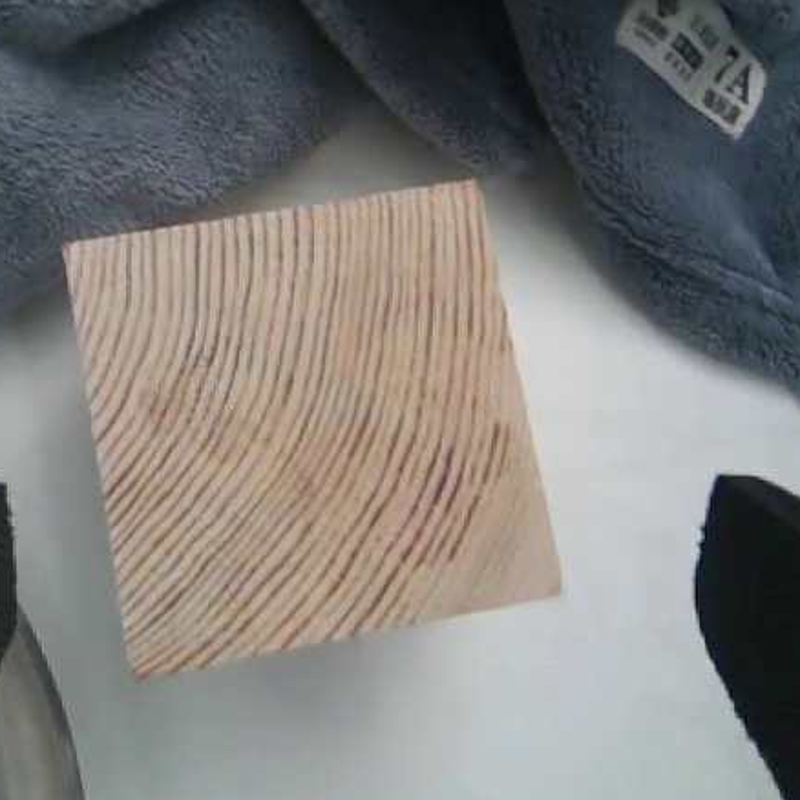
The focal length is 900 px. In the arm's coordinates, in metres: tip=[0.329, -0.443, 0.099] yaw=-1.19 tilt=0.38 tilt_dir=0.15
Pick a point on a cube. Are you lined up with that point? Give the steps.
Cube: at (309, 424)
Spot straight below the gripper: (340, 521)
Error right in the picture ≈ -0.005 m
Error up in the picture ≈ 0.016 m
Picture right, in the arm's axes = (cos(yaw), sin(yaw)) = (cos(-1.19), sin(-1.19)) = (0.372, -0.928)
Picture up, in the arm's axes = (-sin(yaw), cos(yaw)) = (0.928, 0.372)
Move = error right * picture right + error up * picture up = -0.005 * (0.372, -0.928) + 0.016 * (0.928, 0.372) = (0.013, 0.011) m
New position = tip + move = (0.329, -0.443) + (0.013, 0.011) = (0.342, -0.432) m
Length of the move = sqrt(0.013^2 + 0.011^2) = 0.017 m
Lined up (within 0.02 m)? 0.017 < 0.02, so yes
